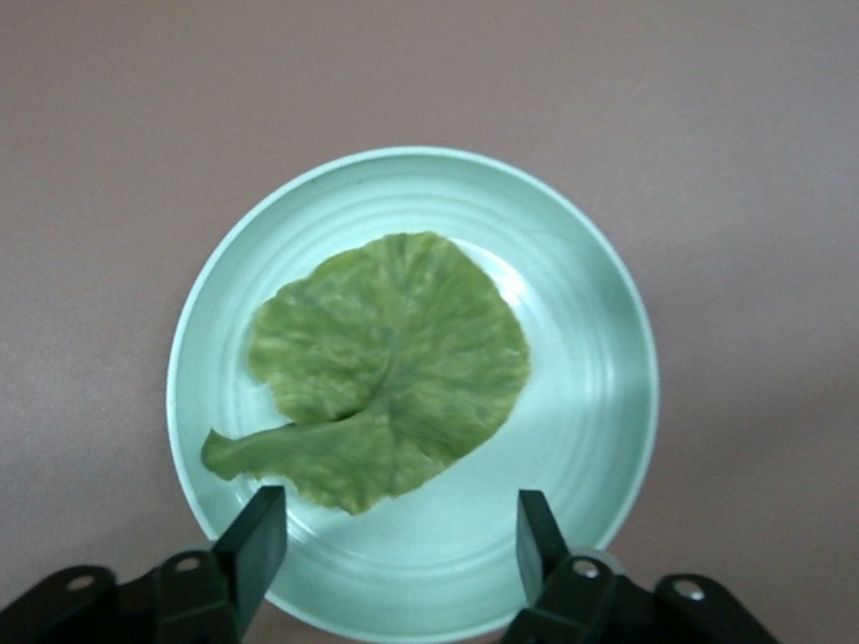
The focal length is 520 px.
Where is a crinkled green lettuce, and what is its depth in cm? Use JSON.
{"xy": [389, 354], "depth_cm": 22.0}
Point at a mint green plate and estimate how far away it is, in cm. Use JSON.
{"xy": [419, 569], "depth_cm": 21.8}
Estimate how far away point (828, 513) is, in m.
0.27
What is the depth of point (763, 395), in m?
0.26
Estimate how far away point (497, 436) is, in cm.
23.4
